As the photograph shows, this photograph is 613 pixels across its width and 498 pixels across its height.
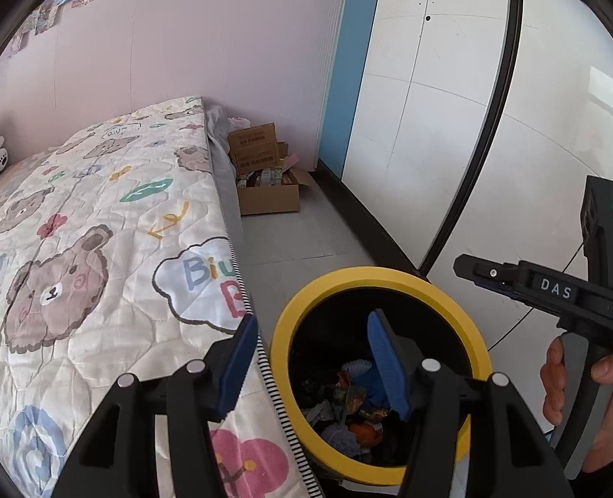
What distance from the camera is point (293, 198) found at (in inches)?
55.14

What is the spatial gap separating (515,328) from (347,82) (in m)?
1.351

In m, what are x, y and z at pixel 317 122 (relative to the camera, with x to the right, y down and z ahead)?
(0.069, -0.835, 1.487)

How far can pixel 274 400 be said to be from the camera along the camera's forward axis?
173mm

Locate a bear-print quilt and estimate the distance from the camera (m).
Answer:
(110,224), 0.298 m

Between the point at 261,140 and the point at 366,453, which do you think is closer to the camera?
the point at 366,453

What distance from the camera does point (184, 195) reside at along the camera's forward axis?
1.223ft

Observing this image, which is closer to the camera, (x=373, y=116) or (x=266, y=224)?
(x=373, y=116)

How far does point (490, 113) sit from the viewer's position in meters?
0.472

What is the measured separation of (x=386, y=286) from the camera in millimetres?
332

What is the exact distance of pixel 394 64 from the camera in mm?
773

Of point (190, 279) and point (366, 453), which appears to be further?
point (366, 453)

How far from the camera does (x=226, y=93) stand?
3.921 feet

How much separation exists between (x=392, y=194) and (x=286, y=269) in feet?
1.821

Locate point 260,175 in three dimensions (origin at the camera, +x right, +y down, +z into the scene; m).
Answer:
(-0.276, -0.434, 1.420)

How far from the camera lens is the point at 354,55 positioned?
100.2 centimetres

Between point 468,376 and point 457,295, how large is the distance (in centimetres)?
54.1

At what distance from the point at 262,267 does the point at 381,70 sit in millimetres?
1034
